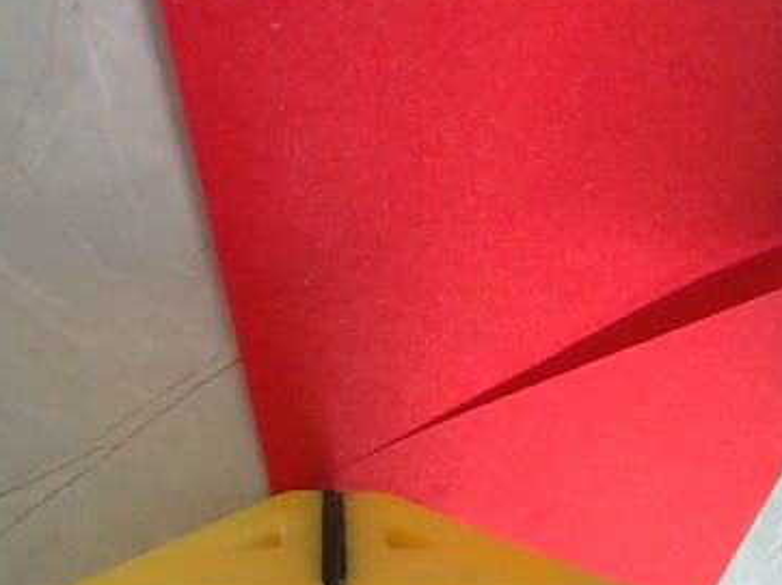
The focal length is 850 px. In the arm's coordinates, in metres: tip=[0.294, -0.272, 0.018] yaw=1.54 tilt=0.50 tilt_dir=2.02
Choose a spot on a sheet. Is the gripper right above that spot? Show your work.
Sheet: pixel (513, 85)
Spot straight below the gripper: (326, 528)
Offset right in the image ≈ 0.022 m
Offset up in the image ≈ 0.049 m
Image right, in the arm's axes = (cos(yaw), sin(yaw)) = (cos(1.54), sin(1.54)) = (0.031, 1.000)
Image up, in the arm's axes = (-sin(yaw), cos(yaw)) = (-1.000, 0.031)
Move = offset right · image right + offset up · image up = 0.022 · (0.031, 1.000) + 0.049 · (-1.000, 0.031) = (-0.048, 0.024) m
Goal = tip + move = (0.294, -0.272) + (-0.048, 0.024) = (0.246, -0.248) m
Distance to move = √((-0.048)² + 0.024²) = 0.054 m
Lined up (within 0.02 m)? 0.054 ≥ 0.02, so no
